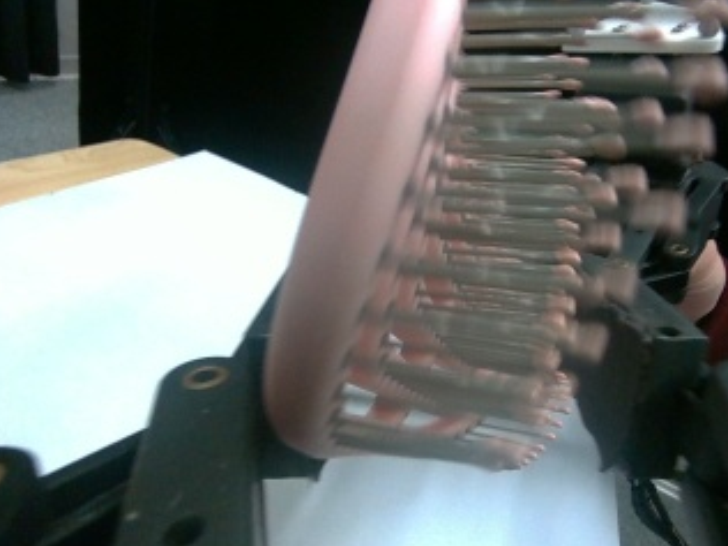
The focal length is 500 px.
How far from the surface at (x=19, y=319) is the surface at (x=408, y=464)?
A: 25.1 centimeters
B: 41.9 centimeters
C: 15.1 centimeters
A
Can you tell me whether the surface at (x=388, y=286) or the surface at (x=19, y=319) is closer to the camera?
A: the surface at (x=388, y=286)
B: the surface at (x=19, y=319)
A
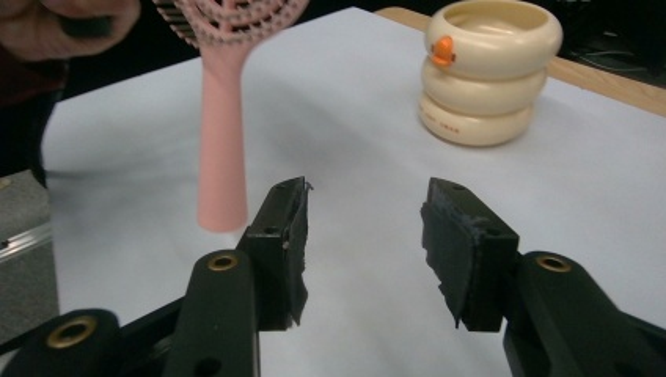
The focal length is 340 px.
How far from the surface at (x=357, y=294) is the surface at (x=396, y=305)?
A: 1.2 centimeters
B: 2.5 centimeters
B
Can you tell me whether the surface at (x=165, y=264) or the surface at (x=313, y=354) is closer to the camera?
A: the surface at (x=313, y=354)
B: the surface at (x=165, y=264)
A
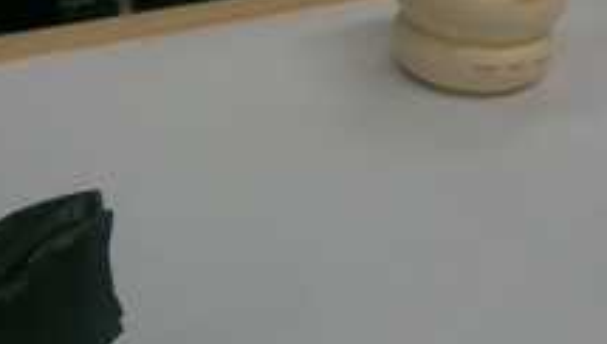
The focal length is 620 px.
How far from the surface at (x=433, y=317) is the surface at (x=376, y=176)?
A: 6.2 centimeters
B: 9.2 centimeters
B
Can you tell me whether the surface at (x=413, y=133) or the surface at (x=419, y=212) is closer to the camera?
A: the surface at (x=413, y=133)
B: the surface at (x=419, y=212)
B
